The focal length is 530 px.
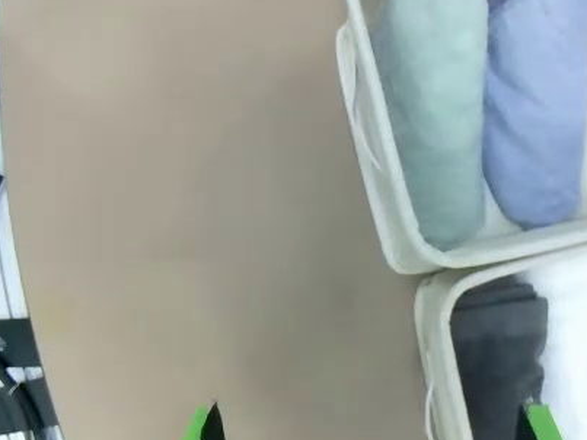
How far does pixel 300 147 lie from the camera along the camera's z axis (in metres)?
0.434

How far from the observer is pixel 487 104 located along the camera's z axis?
35.2cm

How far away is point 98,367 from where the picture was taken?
0.431m

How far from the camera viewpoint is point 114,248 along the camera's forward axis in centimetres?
44.0

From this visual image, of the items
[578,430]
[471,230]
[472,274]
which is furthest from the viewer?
[471,230]

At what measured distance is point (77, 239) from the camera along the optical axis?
444 millimetres

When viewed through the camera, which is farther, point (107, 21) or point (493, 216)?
point (107, 21)

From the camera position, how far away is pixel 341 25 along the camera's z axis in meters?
0.442

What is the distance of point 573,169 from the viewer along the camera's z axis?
357mm

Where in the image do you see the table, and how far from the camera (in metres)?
(184, 204), 0.438 metres

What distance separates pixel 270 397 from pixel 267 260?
11.2 centimetres

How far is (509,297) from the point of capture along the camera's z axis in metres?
0.315

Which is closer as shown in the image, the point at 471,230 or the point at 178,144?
the point at 471,230

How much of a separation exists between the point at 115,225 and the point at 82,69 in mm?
154

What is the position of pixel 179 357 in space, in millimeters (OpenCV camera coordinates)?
(-97, 112, 426)

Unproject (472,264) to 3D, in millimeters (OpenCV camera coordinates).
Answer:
(97, 23, 276)

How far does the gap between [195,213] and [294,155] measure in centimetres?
9.4

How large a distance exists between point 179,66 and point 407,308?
0.285m
